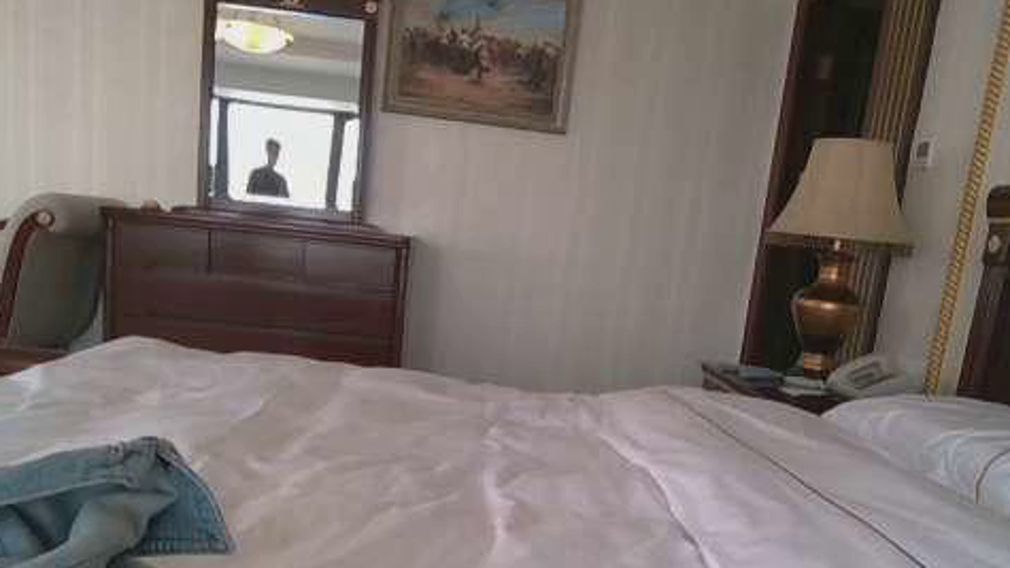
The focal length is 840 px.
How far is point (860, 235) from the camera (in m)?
2.44
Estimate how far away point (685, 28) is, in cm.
372.4
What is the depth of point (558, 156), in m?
3.79
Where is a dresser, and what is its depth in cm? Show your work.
Location: (207, 279)
Edges: (108, 269), (404, 298)
Span in the image = sqrt((404 - 108)^2 + (298 - 269)^2) = 297 px
True span: about 114.8 cm
Depth = focal length * true span / span in the image = 840 * 114.8 / 297 = 324.7 cm
